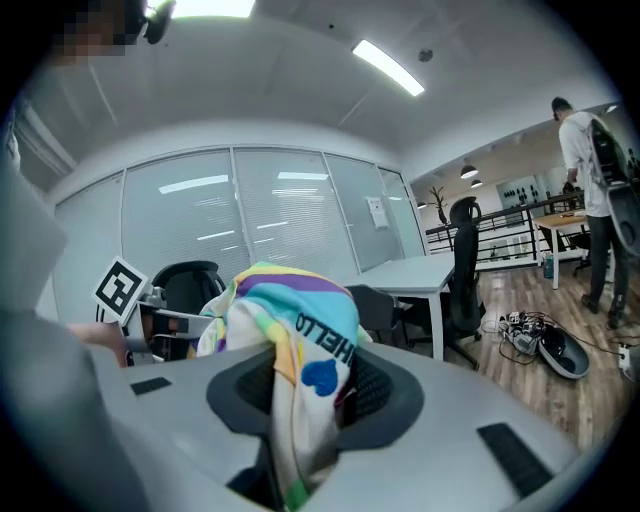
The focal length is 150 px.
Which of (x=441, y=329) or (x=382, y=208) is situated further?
(x=382, y=208)

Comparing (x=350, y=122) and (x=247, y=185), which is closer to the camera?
(x=247, y=185)

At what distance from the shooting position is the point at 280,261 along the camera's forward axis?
1285mm

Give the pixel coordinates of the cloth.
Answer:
[300,400]

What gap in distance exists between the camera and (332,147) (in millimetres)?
1774

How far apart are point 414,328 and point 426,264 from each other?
75.3 cm

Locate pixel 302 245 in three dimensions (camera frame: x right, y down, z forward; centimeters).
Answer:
(-16.5, -13.9, 140.4)

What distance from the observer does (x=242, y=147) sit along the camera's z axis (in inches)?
46.94

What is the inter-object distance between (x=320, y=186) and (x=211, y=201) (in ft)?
3.628

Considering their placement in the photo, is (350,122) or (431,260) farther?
(350,122)

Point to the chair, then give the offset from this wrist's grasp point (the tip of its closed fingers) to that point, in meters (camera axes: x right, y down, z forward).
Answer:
(190, 290), offset (-0.367, 0.034, 0.247)

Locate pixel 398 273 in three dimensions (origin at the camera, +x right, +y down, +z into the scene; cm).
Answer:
(65.1, 11.0, 117.1)

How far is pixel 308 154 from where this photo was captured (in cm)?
157.5

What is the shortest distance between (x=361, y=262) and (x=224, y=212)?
1.476 metres

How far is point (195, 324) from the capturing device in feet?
0.456

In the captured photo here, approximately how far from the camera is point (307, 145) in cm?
158.5

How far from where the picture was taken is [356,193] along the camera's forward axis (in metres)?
1.848

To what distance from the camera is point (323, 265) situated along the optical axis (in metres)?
1.486

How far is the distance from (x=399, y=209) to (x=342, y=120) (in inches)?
66.73
